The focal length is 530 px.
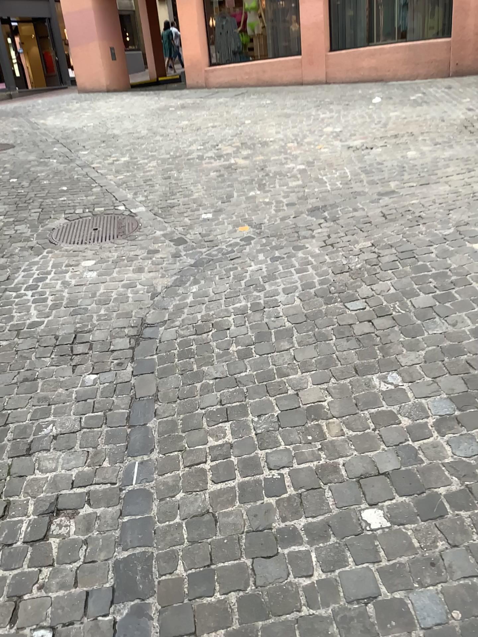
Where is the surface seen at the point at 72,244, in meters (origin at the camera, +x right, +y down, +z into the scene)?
(-1.29, -0.53, 4.12)

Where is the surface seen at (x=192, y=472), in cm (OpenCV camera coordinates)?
(-17, 59, 195)

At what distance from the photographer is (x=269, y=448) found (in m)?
2.00

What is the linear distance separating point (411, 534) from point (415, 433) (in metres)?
0.43

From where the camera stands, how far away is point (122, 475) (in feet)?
6.51

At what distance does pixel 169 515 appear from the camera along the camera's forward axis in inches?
70.9

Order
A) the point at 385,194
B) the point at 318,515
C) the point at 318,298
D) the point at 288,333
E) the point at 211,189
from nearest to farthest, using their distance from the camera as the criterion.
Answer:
the point at 318,515 < the point at 288,333 < the point at 318,298 < the point at 385,194 < the point at 211,189

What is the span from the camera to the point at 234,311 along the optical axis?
2904 mm

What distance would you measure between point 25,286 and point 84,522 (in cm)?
206

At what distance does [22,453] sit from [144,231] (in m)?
2.40

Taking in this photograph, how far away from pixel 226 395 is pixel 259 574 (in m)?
0.86

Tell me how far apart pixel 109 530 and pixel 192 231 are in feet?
8.78

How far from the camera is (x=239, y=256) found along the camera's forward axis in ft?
11.6

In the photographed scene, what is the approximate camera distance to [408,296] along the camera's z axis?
8.87 ft

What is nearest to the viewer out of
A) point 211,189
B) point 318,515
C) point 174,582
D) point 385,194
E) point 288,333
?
point 174,582

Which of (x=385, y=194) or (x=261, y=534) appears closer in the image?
(x=261, y=534)

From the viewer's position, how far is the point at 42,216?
470cm

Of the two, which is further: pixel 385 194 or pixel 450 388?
pixel 385 194

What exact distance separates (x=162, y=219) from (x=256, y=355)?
88.0 inches

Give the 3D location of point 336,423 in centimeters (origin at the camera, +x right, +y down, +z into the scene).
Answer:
(38, 43, 204)

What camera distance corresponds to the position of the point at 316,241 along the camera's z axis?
356 centimetres

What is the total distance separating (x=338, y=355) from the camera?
2.40 meters

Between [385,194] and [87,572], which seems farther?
[385,194]
